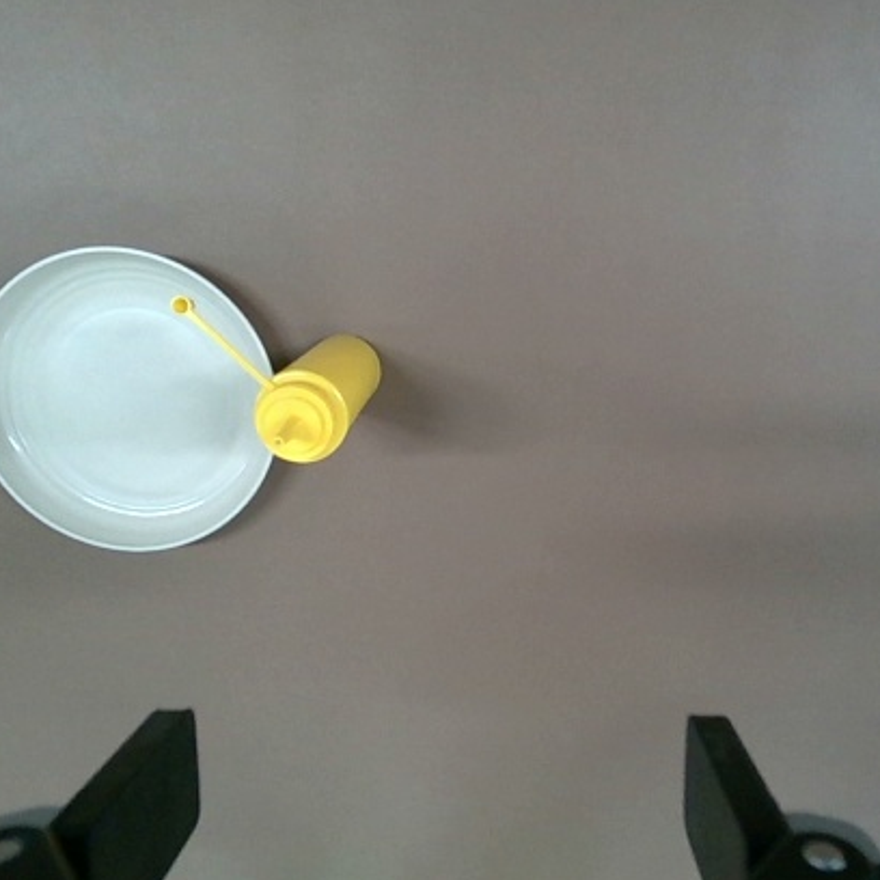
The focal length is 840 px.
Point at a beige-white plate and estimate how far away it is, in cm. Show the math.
Location: (113, 395)
Endpoints: (118, 249), (118, 548)
Span in pixels = 548 − 249 = 299 px
Actual span ≈ 19.7 cm
Depth = focal length × actual span ÷ span in pixels = 840 × 19.7 ÷ 299 = 55.3 cm
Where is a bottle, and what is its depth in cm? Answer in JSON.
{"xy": [315, 402], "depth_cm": 40.8}
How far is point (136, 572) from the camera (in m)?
0.583
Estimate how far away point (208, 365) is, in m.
0.544
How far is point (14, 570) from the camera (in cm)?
58.2
